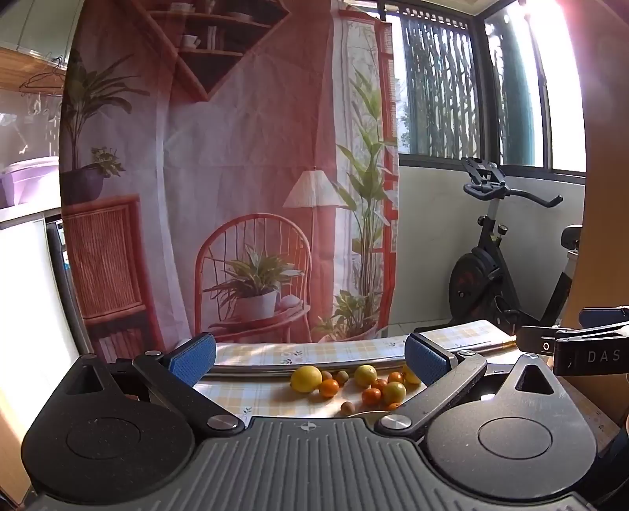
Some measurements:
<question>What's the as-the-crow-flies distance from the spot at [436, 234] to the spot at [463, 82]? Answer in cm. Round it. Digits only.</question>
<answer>110</answer>
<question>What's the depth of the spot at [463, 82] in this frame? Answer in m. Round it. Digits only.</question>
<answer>1.50</answer>
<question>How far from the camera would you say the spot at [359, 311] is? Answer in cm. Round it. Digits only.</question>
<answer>122</answer>
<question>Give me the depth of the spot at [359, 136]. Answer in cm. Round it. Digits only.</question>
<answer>102</answer>
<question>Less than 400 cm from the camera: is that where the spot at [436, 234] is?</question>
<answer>yes</answer>
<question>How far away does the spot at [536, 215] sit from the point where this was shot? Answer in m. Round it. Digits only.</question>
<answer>1.17</answer>
